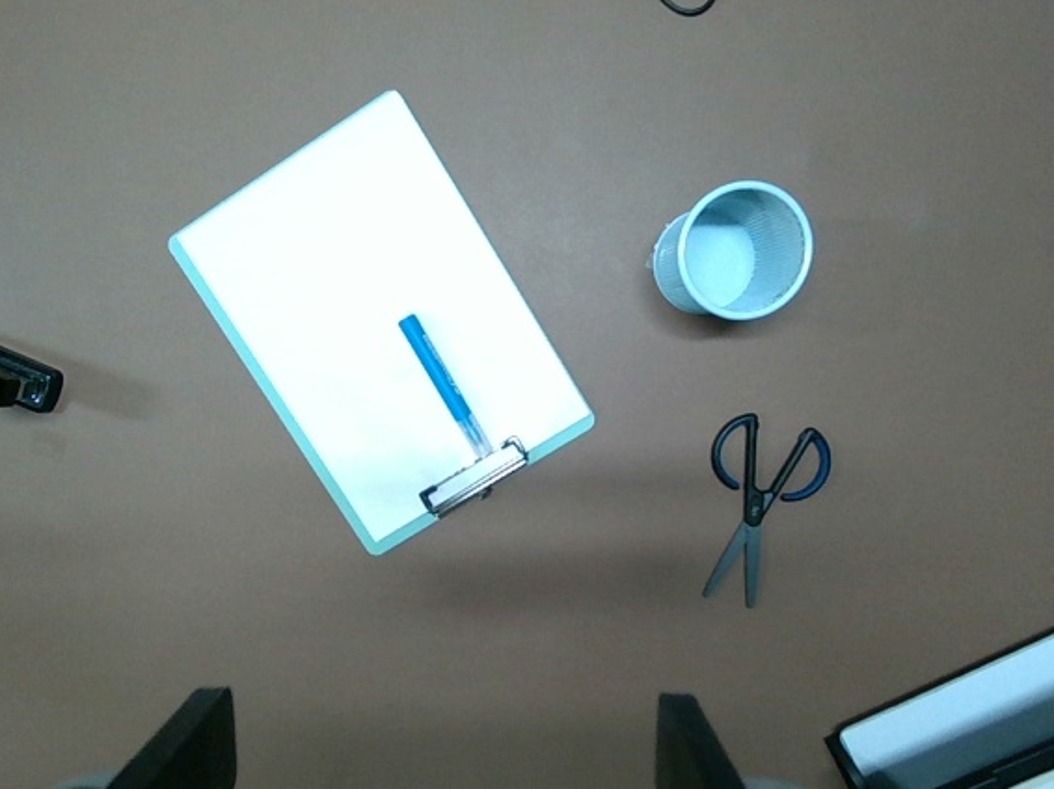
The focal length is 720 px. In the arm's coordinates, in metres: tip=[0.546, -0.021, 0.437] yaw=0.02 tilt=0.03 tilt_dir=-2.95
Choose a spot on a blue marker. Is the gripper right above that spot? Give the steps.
Blue marker: pixel (410, 324)
Going straight down, the gripper lands at: (497, 458)
Gap right in the image ≈ -0.068 m
Gap up in the image ≈ 0.109 m
Image right, in the arm's axes = (cos(yaw), sin(yaw)) = (cos(0.02), sin(0.02)) = (1.000, 0.020)
Image up, in the arm's axes = (-sin(yaw), cos(yaw)) = (-0.020, 1.000)
Move = gap right × image right + gap up × image up = -0.068 × (1.000, 0.020) + 0.109 × (-0.020, 1.000) = (-0.070, 0.108) m
New position = tip + move = (0.546, -0.021) + (-0.070, 0.108) = (0.476, 0.087) m
Length of the move = √((-0.070)² + 0.108²) = 0.129 m
Lined up (within 0.02 m)? 0.129 ≥ 0.02, so no
